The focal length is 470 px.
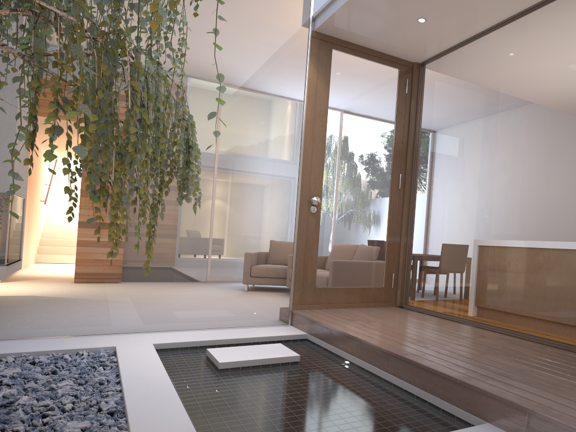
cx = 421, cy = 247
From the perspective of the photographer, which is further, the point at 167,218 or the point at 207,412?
the point at 167,218

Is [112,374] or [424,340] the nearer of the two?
[112,374]

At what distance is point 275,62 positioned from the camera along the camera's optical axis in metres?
3.99

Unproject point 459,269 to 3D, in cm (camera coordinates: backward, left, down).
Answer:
(-408, -34, 18)

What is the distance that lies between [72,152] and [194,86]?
0.96 m

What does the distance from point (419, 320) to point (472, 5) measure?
250 centimetres

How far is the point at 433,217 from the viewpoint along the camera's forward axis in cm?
443

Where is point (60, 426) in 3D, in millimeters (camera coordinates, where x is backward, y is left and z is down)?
(-1861, 1406, 703)

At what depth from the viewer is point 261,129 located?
3951 millimetres

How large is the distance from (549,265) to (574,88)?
1.21 meters

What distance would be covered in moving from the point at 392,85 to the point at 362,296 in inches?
81.6

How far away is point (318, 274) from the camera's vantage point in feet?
14.1

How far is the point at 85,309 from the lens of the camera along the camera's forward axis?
3.32m

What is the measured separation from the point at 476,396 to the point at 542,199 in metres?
1.69

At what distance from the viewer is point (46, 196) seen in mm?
3172

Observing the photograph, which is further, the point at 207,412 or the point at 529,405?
the point at 207,412

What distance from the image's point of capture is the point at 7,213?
3.06 metres

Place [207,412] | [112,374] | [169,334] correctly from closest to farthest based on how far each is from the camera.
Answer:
[207,412]
[112,374]
[169,334]

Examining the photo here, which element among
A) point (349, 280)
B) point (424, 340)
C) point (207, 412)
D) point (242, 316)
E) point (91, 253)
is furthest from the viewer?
point (349, 280)

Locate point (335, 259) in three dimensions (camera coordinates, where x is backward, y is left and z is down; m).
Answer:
(-4.38, 0.79, 0.10)

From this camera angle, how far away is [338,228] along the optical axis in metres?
4.39

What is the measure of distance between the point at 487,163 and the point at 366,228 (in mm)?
1363

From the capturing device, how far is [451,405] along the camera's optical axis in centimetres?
229
